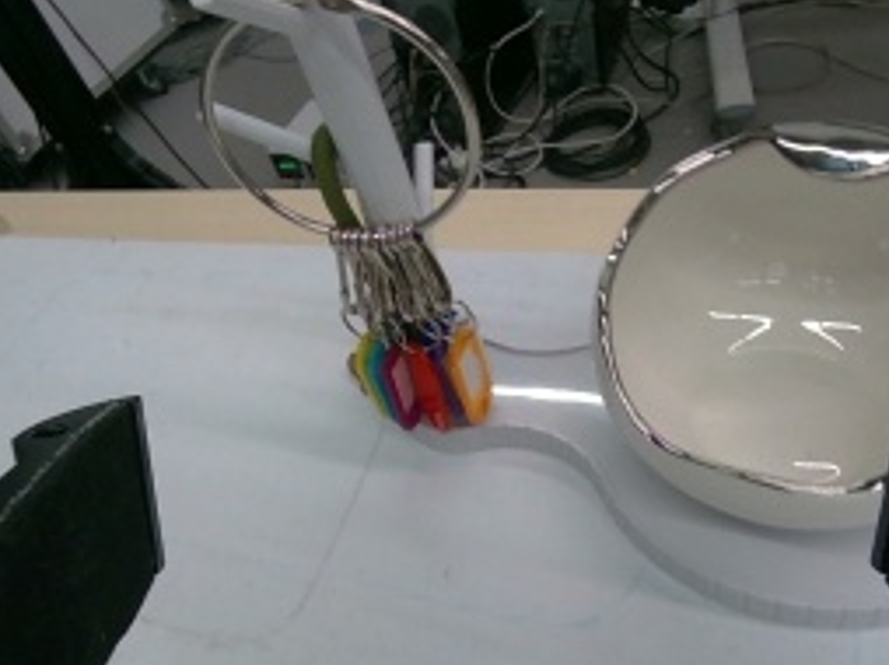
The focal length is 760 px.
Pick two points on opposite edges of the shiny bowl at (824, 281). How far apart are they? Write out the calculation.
Physical size ~ 12.4 cm
Edge pixels: (822, 124), (822, 526)
Apparent size = 526 - 124 = 402 px
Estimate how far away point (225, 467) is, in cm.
37.3
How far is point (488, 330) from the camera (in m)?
0.384
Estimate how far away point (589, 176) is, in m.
1.506
